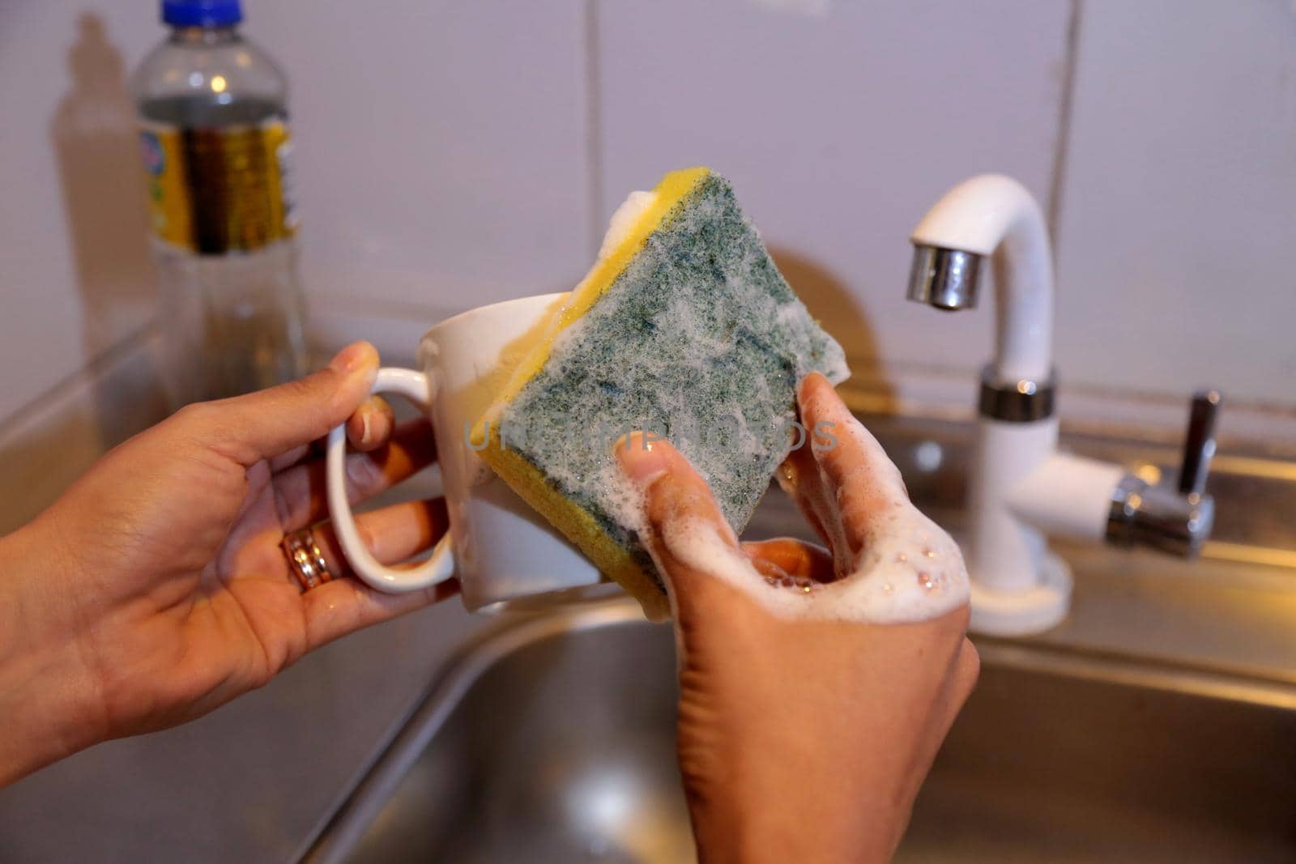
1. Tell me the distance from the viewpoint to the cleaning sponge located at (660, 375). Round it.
23 in
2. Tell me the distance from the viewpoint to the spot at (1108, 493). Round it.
28 in
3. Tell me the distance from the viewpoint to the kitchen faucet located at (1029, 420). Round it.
28 in
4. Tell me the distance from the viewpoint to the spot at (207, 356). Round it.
34 in
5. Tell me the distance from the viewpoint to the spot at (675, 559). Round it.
22 in
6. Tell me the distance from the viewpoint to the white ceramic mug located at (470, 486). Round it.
23 in
